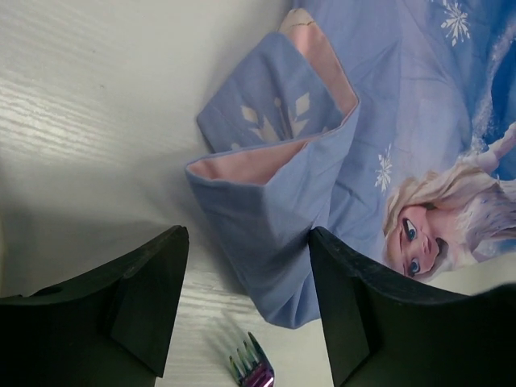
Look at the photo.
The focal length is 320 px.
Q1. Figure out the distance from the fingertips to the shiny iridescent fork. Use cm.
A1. 9.9 cm.

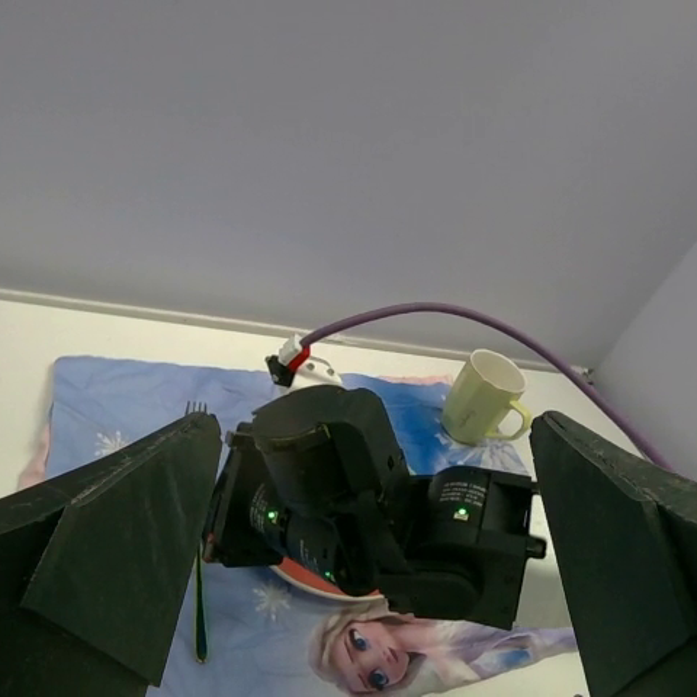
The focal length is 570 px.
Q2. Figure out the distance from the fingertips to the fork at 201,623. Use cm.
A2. 37.9 cm.

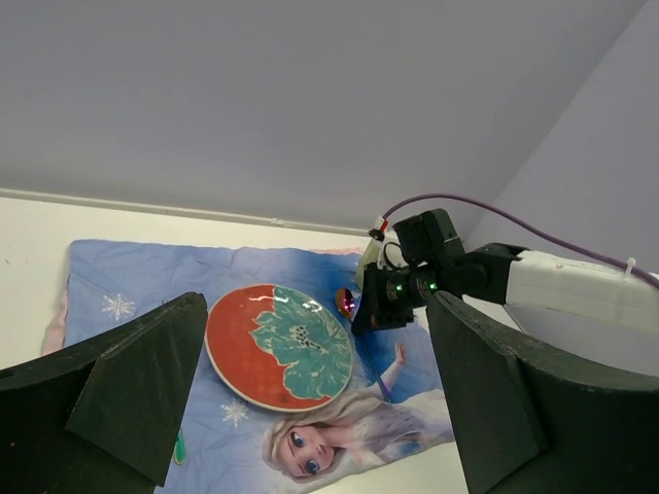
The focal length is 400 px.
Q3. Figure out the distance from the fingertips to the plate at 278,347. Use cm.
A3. 44.2 cm.

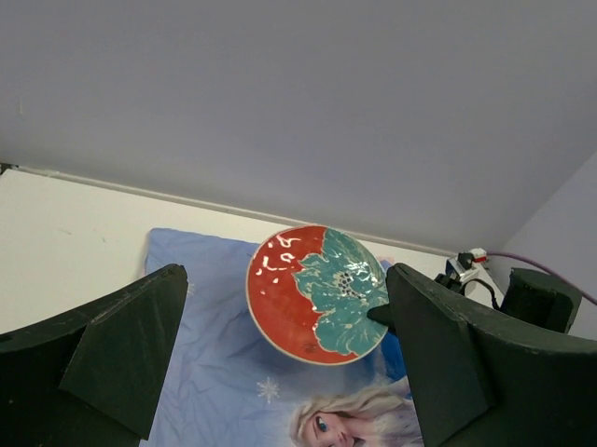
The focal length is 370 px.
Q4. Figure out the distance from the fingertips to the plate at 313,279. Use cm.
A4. 37.6 cm.

